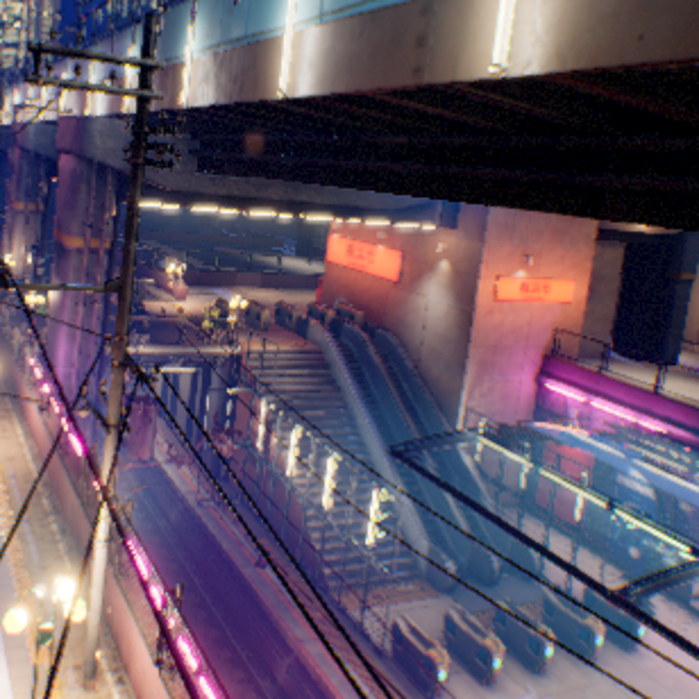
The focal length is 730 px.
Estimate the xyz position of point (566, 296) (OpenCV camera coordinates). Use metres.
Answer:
(9.39, -2.72, 35.27)

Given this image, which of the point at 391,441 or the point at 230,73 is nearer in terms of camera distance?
the point at 230,73

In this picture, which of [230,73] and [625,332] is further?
[625,332]

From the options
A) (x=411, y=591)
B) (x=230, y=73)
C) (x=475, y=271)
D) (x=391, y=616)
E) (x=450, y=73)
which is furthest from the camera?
(x=475, y=271)

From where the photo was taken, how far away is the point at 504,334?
3401 centimetres

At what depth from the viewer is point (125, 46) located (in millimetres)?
20217

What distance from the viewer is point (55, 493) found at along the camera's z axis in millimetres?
16702

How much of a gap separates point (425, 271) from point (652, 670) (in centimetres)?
1694

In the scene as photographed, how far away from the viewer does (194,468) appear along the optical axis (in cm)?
3430

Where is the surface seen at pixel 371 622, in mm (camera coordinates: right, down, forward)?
(364, 8569, 25554)

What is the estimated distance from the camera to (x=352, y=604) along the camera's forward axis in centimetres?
2632

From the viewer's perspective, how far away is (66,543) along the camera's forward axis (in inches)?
586

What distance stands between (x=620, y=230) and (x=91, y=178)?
83.0 ft

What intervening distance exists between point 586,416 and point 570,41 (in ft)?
91.5

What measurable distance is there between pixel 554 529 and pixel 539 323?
8889 millimetres

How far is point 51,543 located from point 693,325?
47.0 metres

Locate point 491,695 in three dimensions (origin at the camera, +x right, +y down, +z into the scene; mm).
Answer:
(3644, 9535, 23464)

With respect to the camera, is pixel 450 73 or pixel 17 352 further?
pixel 17 352

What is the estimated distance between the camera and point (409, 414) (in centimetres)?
3310

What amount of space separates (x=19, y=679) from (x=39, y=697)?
514mm

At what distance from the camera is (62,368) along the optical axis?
24531 millimetres

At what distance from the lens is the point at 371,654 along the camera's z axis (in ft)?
78.8

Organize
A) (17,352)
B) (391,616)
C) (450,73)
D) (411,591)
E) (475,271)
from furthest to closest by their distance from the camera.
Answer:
(475,271)
(411,591)
(391,616)
(17,352)
(450,73)
